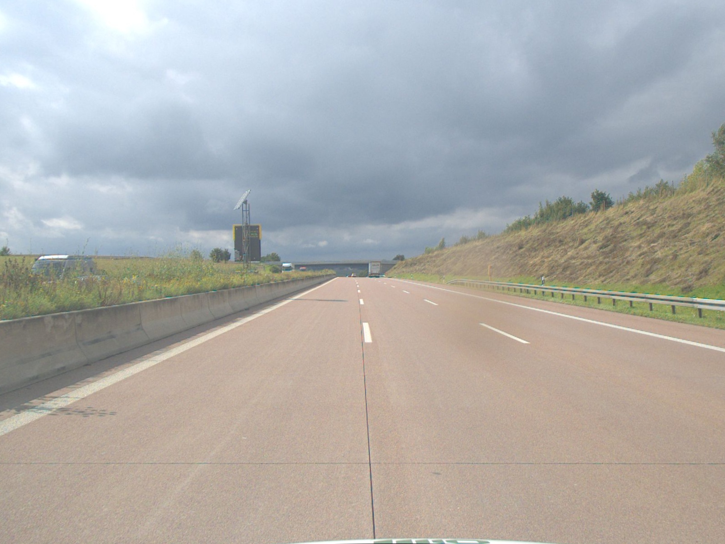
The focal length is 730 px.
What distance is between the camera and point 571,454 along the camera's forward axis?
6.13m

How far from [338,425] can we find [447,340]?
30.0ft

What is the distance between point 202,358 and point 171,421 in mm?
5131

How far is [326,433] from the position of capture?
6.97 meters

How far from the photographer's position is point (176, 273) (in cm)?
2129

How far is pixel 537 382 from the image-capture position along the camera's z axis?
9858 mm

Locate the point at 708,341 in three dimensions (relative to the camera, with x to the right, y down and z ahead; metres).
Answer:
(7.69, 1.48, 15.99)

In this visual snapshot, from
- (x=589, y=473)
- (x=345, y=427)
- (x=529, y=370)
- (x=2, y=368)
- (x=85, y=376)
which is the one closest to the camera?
(x=589, y=473)

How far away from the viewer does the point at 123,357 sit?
41.7 ft

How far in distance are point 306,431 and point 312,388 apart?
2513 millimetres

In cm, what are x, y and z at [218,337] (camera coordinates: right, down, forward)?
(-318, 138, 1632)

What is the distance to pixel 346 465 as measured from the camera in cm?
578

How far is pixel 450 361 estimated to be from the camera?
12.3 meters

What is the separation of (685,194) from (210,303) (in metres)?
41.8

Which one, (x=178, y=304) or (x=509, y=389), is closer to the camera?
(x=509, y=389)

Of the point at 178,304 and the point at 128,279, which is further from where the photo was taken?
the point at 178,304

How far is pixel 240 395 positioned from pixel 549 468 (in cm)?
440

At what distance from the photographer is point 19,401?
28.0ft

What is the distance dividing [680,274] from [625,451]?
3229 cm

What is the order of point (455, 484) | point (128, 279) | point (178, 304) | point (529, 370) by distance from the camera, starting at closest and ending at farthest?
point (455, 484) → point (529, 370) → point (128, 279) → point (178, 304)

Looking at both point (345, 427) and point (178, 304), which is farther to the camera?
point (178, 304)

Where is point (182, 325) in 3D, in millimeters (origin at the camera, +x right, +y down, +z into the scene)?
(-4427, 1259, 18205)

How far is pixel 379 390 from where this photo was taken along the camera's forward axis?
30.6ft
